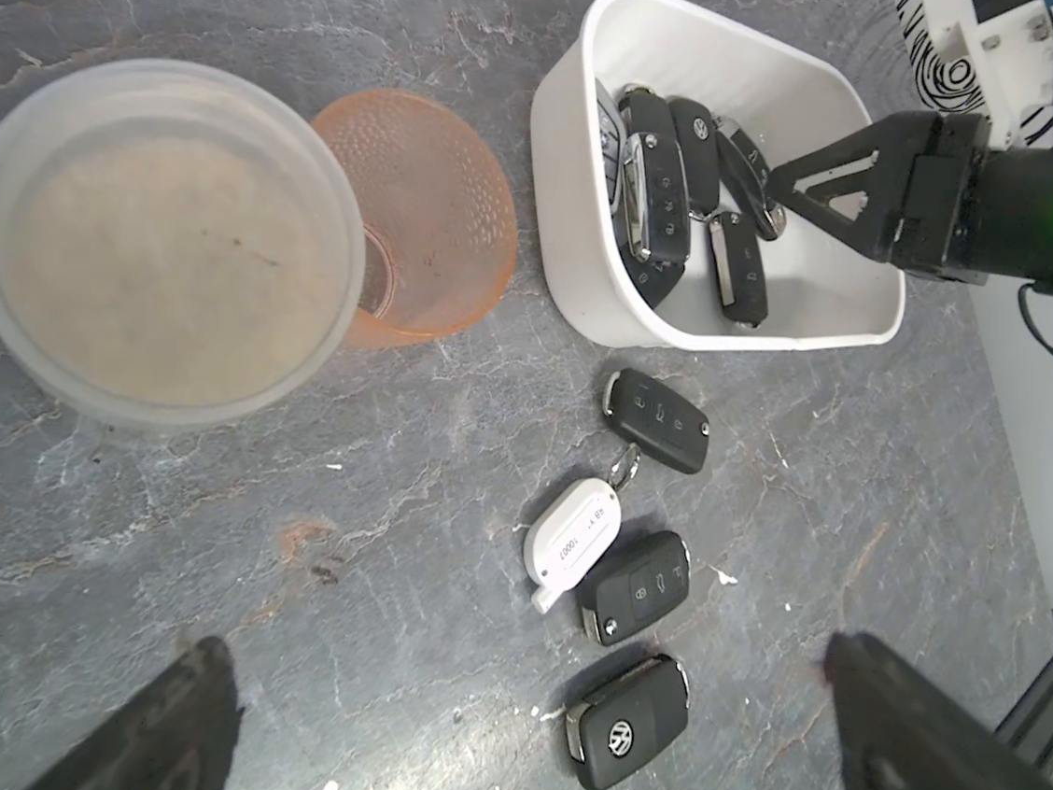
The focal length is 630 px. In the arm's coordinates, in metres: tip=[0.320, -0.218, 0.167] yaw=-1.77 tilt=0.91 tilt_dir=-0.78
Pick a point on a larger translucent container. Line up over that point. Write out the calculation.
Larger translucent container: at (161, 205)
Where the gripper would land: (268, 561)
Gap right in the picture ≈ -0.054 m
Gap up in the picture ≈ 0.070 m
Picture right, in the arm's axes = (cos(yaw), sin(yaw)) = (cos(-1.77), sin(-1.77)) = (-0.198, -0.980)
Picture up, in the arm's axes = (-sin(yaw), cos(yaw)) = (0.980, -0.198)
Move = gap right × picture right + gap up × picture up = -0.054 × (-0.198, -0.980) + 0.070 × (0.980, -0.198) = (0.079, 0.039) m
Target = tip + move = (0.320, -0.218) + (0.079, 0.039) = (0.399, -0.179) m
Length of the move = √(0.079² + 0.039²) = 0.088 m
Lined up before the move (within 0.02 m)? 0.088 ≥ 0.02, so no
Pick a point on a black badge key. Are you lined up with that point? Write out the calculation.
Black badge key: at (627, 719)
Where the gripper would land: (268, 561)
Gap right in the picture ≈ 0.151 m
Gap up in the picture ≈ -0.069 m
Picture right, in the arm's axes = (cos(yaw), sin(yaw)) = (cos(-1.77), sin(-1.77)) = (-0.198, -0.980)
Picture up, in the arm's axes = (-sin(yaw), cos(yaw)) = (0.980, -0.198)
Move = gap right × picture right + gap up × picture up = 0.151 × (-0.198, -0.980) + (-0.069) × (0.980, -0.198) = (-0.098, -0.134) m
Target = tip + move = (0.320, -0.218) + (-0.098, -0.134) = (0.222, -0.352) m
Length of the move = √((-0.098)² + (-0.134)²) = 0.166 m
Lined up (within 0.02 m)? 0.166 ≥ 0.02, so no
